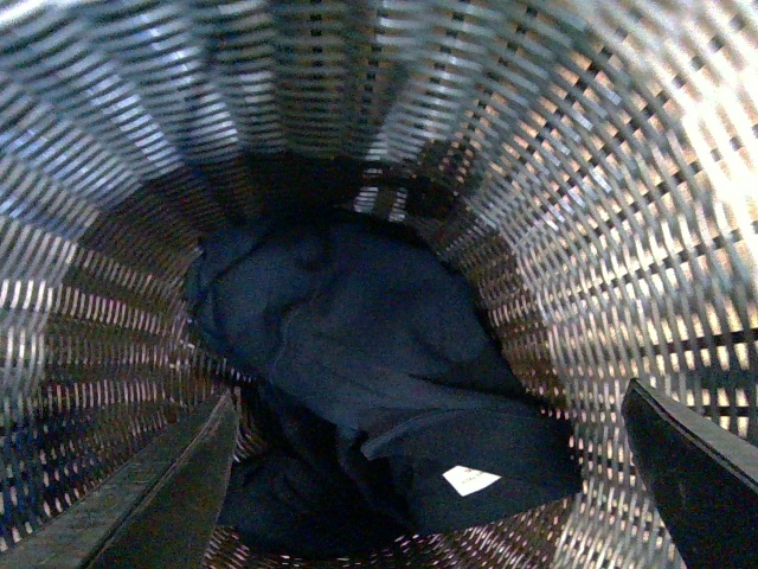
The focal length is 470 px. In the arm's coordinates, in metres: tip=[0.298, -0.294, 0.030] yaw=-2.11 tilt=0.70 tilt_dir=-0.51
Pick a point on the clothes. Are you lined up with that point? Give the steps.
Clothes: at (357, 344)
Going straight down, the gripper lands at: (396, 382)
Offset right in the image: about -0.027 m
Offset up in the image: about 0.025 m
Image right, in the arm's axes = (cos(yaw), sin(yaw)) = (cos(-2.11), sin(-2.11)) = (-0.513, -0.858)
Image up, in the arm's axes = (-sin(yaw), cos(yaw)) = (0.858, -0.513)
Move = offset right * image right + offset up * image up = -0.027 * (-0.513, -0.858) + 0.025 * (0.858, -0.513) = (0.035, 0.010) m
New position = tip + move = (0.298, -0.294) + (0.035, 0.010) = (0.333, -0.284) m
Length of the move = sqrt(0.035^2 + 0.010^2) = 0.036 m
Lined up (within 0.02 m)? 0.036 >= 0.02, so no
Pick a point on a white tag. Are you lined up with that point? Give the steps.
White tag: at (470, 480)
Going straight down, the gripper lands at: (396, 382)
Offset right in the image: about 0.058 m
Offset up in the image: about -0.071 m
Image right, in the arm's axes = (cos(yaw), sin(yaw)) = (cos(-2.11), sin(-2.11)) = (-0.513, -0.858)
Image up, in the arm's axes = (-sin(yaw), cos(yaw)) = (0.858, -0.513)
Move = offset right * image right + offset up * image up = 0.058 * (-0.513, -0.858) + (-0.071) * (0.858, -0.513) = (-0.091, -0.013) m
New position = tip + move = (0.298, -0.294) + (-0.091, -0.013) = (0.207, -0.307) m
Length of the move = sqrt((-0.091)^2 + (-0.013)^2) = 0.092 m
Lined up (within 0.02 m)? 0.092 >= 0.02, so no
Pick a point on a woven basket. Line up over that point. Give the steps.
Woven basket: at (592, 178)
Going straight down, the gripper lands at: (396, 382)
Offset right in the image: about 0.094 m
Offset up in the image: about 0.102 m
Image right, in the arm's axes = (cos(yaw), sin(yaw)) = (cos(-2.11), sin(-2.11)) = (-0.513, -0.858)
Image up, in the arm's axes = (-sin(yaw), cos(yaw)) = (0.858, -0.513)
Move = offset right * image right + offset up * image up = 0.094 * (-0.513, -0.858) + 0.102 * (0.858, -0.513) = (0.039, -0.133) m
New position = tip + move = (0.298, -0.294) + (0.039, -0.133) = (0.337, -0.427) m
Length of the move = sqrt(0.039^2 + (-0.133)^2) = 0.139 m
Lined up before the move (within 0.02 m)? 0.139 >= 0.02, so no
